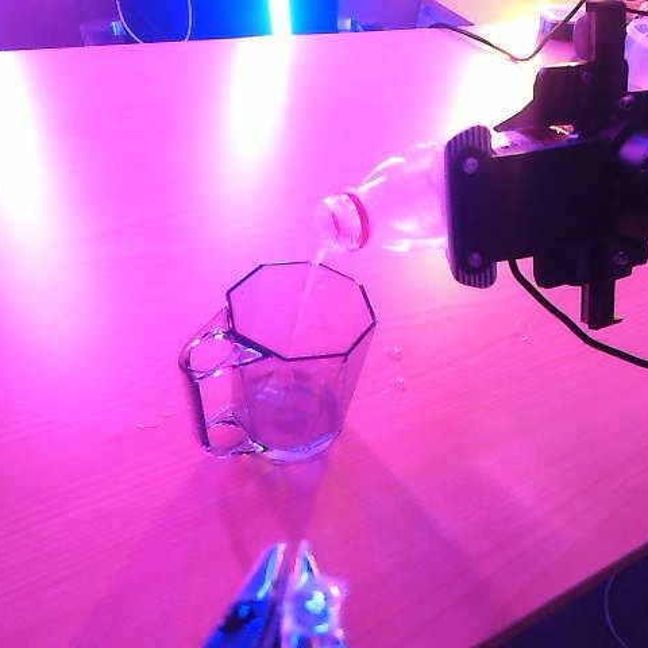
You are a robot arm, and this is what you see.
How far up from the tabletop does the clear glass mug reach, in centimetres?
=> 10.5 centimetres.
